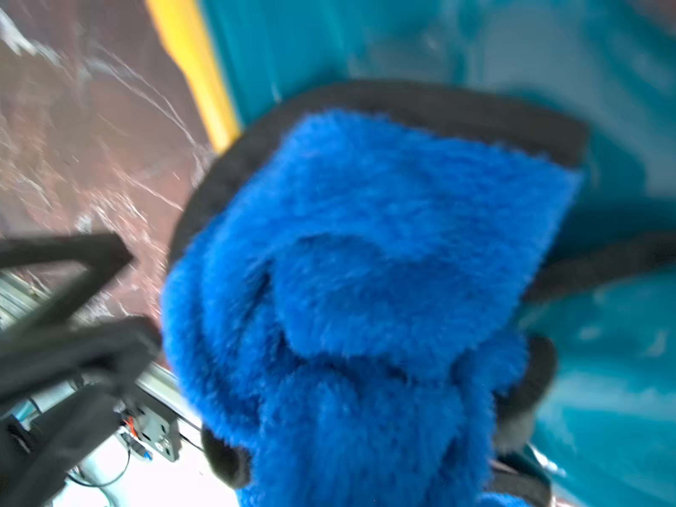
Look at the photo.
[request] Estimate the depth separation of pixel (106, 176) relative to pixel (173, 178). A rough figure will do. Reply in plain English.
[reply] by 3 cm
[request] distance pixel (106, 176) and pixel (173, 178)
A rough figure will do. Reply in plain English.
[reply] approx 7 cm
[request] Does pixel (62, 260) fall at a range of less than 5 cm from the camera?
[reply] No.
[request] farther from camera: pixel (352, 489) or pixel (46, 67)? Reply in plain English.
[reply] Pixel (46, 67) is deeper.
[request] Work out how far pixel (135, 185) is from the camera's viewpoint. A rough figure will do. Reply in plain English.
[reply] That's 20 cm.
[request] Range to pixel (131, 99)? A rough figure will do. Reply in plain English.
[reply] I'd say 17 cm.
